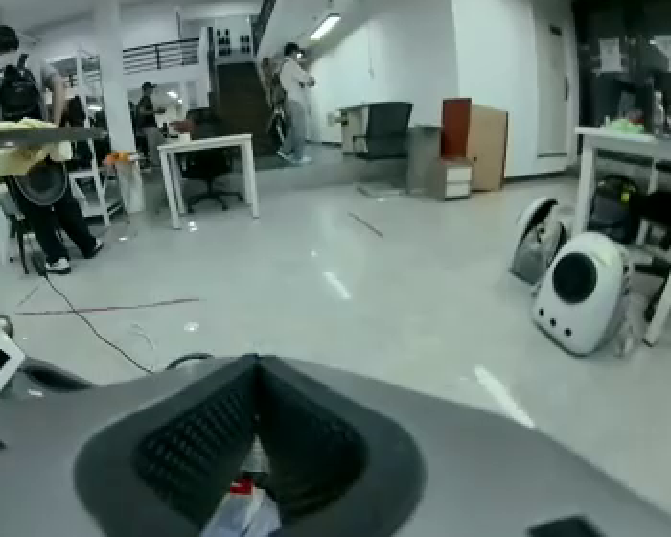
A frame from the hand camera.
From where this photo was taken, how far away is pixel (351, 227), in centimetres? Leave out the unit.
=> 225.4
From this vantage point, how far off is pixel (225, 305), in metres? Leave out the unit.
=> 1.316
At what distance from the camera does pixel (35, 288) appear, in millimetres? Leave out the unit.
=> 1275
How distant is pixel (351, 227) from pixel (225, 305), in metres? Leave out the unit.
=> 1.247
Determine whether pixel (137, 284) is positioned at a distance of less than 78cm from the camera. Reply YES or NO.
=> NO
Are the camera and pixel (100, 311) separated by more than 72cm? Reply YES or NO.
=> YES
